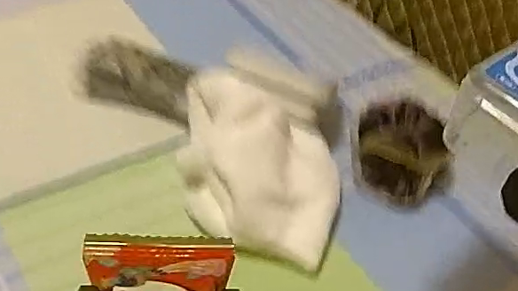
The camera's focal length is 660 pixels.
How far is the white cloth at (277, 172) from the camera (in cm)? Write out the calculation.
Actual span ≈ 8.1 cm
Edges: (190, 143), (339, 194)
Apparent span = √((339 − 190)² + (194 − 143)²) = 157 px
Depth = focal length × actual span / apparent span = 660 × 8.1 / 157 = 34.1 cm
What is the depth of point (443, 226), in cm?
33.7
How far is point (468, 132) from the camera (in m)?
0.189
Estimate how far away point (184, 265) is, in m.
0.155
